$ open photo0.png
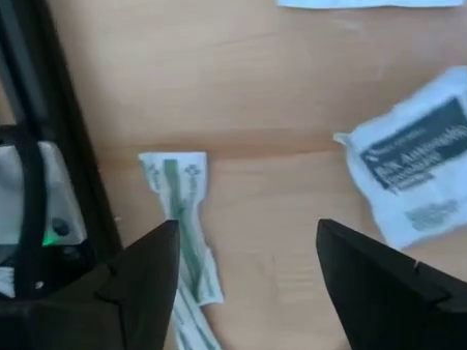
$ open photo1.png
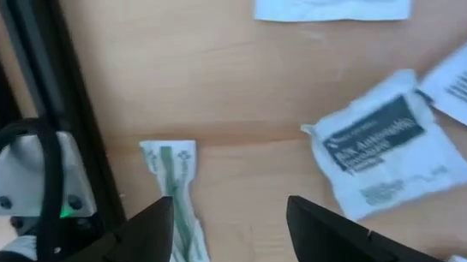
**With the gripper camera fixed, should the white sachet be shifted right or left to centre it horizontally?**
Left.

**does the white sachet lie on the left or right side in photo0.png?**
Right.

